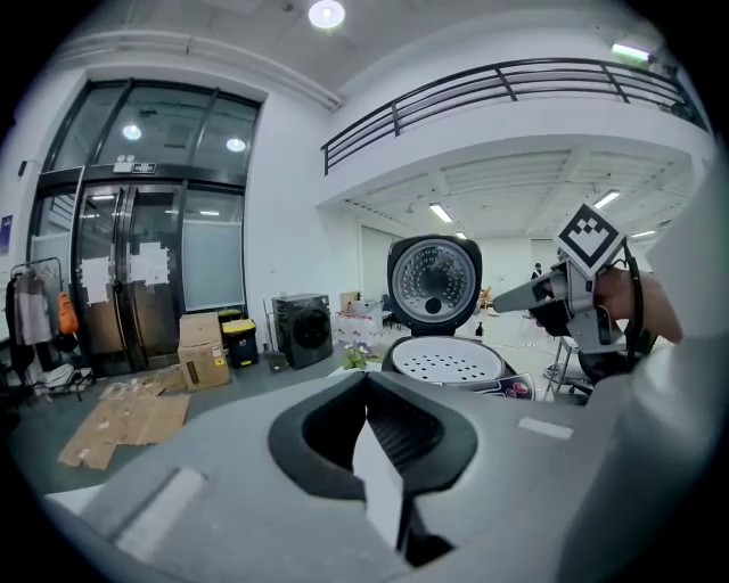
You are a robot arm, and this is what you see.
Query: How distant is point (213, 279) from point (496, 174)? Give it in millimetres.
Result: About 4449 millimetres
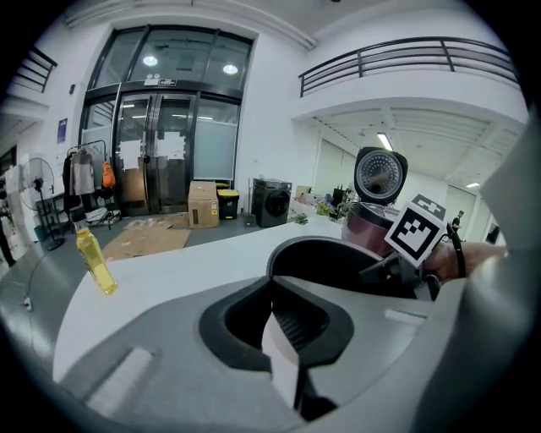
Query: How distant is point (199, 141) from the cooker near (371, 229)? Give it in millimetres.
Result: About 2999 millimetres
